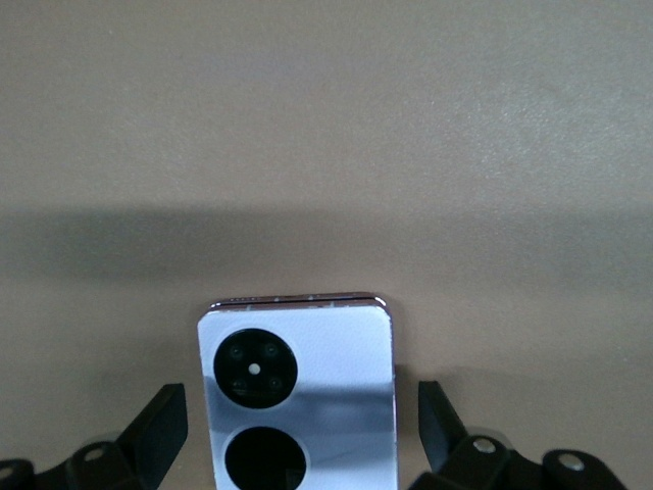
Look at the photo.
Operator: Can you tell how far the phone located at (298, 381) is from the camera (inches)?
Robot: The depth is 5.7 in.
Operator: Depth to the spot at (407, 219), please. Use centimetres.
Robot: 15.1 cm, roughly.
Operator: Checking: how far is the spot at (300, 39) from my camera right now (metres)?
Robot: 0.144 m, roughly.
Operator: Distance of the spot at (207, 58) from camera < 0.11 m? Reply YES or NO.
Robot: NO
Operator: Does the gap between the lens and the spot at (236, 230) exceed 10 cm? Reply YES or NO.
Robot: YES
